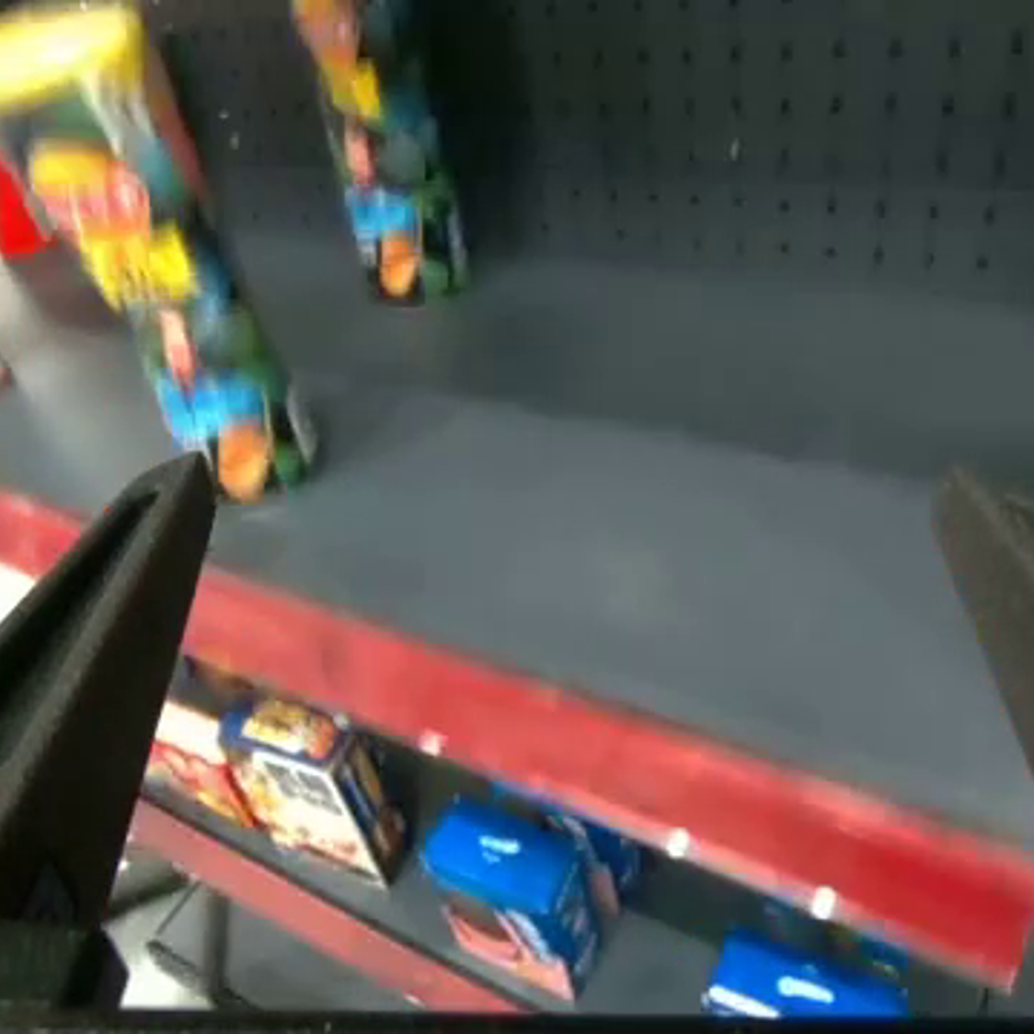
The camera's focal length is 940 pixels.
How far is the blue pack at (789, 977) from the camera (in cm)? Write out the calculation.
Real size ≈ 9.3 cm
Endpoints: (717, 973), (892, 984)
Size in pixels = √((892 − 717)² + (984 − 973)²) = 175 px
Distance from the camera = focal length × real size ÷ size in pixels = 940 × 9.3 ÷ 175 = 50.0 cm
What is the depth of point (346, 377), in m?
0.526
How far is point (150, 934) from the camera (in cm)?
117.1
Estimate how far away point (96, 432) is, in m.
0.530
